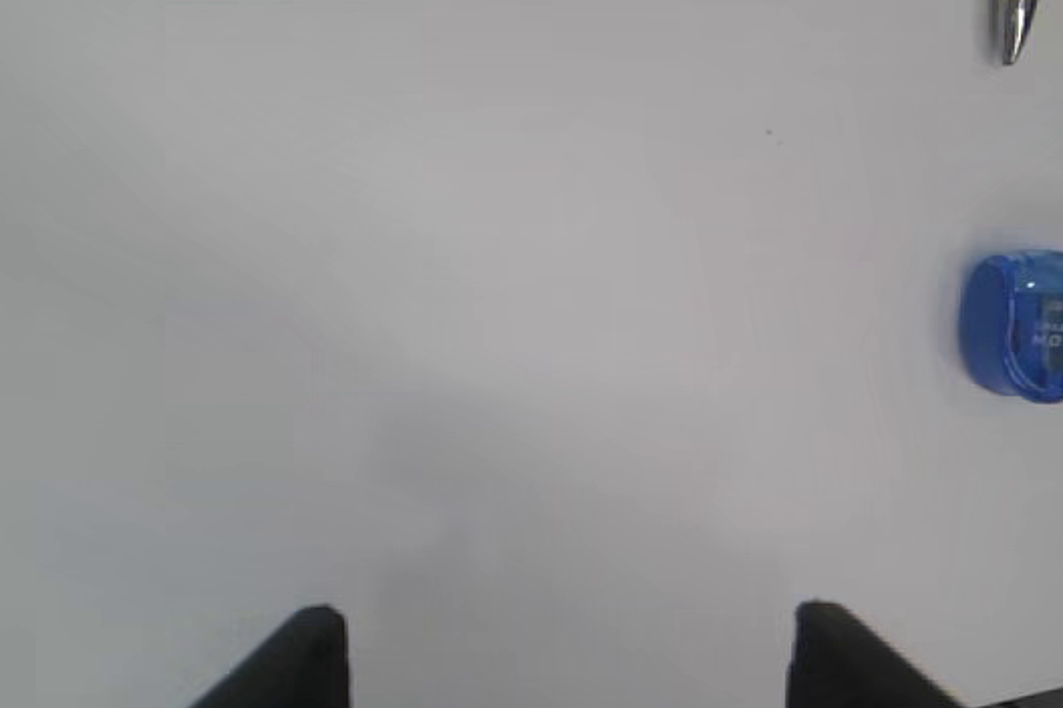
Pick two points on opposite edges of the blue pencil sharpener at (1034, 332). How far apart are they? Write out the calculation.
Actual span ≈ 3.8 cm
Edges: (1022, 395), (1050, 253)
Span in pixels = √((1050 - 1022)² + (395 - 253)²) = 145 px
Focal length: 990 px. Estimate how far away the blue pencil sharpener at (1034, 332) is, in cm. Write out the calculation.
Distance = focal length × actual span / span in pixels = 990 × 3.8 / 145 = 25.9 cm
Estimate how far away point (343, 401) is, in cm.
24.3
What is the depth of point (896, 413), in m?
0.276
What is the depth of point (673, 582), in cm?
27.1
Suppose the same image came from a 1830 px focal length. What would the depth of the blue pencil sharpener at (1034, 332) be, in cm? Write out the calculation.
Distance = focal length × actual span / span in pixels = 1830 × 3.8 / 145 = 48.0 cm
